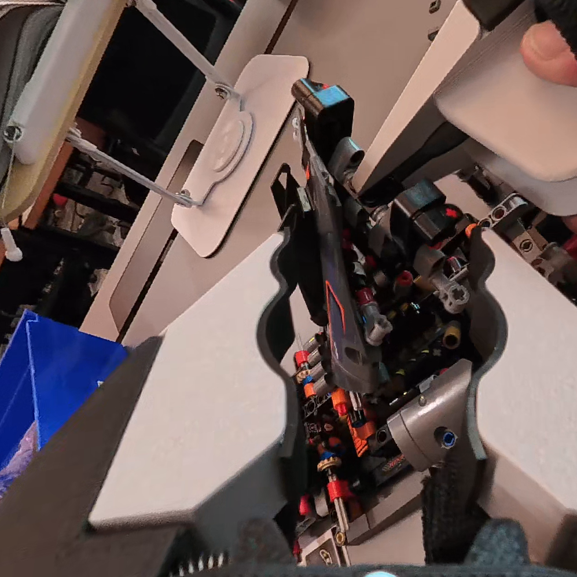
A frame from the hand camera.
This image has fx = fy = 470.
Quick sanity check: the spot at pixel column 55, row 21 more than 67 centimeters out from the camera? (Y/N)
N.
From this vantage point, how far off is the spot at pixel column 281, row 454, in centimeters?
7.2 centimeters.
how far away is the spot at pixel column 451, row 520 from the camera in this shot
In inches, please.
7.1 inches.
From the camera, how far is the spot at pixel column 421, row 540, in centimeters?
21.1 centimeters.
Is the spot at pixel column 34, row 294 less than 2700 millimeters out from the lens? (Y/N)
Y.
